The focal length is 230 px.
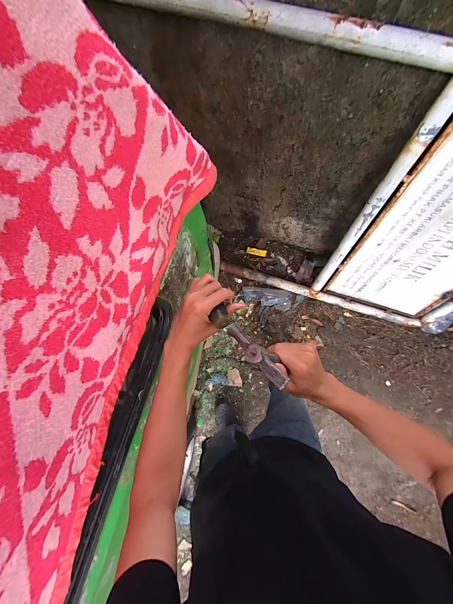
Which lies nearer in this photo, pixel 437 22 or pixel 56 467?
pixel 56 467

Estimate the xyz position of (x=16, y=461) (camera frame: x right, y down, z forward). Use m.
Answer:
(-0.199, 0.151, 0.222)

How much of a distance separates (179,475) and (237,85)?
3.587 feet

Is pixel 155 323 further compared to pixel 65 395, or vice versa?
pixel 155 323

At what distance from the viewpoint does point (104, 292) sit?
0.27m

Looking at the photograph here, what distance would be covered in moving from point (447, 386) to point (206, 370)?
1310 millimetres

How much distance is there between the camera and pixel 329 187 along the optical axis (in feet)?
3.35

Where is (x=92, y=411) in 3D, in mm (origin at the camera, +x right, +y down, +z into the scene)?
(-179, 146, 312)

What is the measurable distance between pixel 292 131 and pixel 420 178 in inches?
18.44

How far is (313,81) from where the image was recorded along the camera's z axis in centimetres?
71.3

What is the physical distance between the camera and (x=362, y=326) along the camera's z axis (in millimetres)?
1358

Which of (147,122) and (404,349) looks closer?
(147,122)

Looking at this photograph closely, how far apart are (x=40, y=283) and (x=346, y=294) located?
4.554 feet

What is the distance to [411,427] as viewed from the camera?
0.35 meters

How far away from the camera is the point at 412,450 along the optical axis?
0.35m

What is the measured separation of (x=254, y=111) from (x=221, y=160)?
0.836ft

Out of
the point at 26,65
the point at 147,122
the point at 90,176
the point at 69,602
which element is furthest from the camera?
the point at 69,602

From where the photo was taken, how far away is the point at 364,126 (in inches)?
30.63

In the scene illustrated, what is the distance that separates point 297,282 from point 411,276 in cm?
55.0

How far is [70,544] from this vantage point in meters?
0.32

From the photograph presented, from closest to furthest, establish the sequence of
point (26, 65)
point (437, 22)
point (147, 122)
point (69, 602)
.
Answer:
point (26, 65)
point (147, 122)
point (69, 602)
point (437, 22)

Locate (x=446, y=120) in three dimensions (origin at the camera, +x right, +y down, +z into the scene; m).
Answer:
(0.605, -0.499, 0.642)

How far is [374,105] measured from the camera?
724 millimetres
